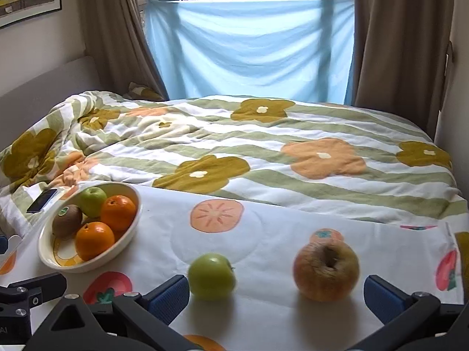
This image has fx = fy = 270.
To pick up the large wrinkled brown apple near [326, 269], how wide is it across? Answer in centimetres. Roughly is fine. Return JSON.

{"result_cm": 7}

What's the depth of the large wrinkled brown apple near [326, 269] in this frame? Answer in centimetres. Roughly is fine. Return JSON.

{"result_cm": 27}

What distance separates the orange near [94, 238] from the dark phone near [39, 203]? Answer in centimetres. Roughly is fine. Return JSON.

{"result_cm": 75}

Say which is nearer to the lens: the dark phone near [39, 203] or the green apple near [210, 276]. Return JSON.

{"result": "green apple"}

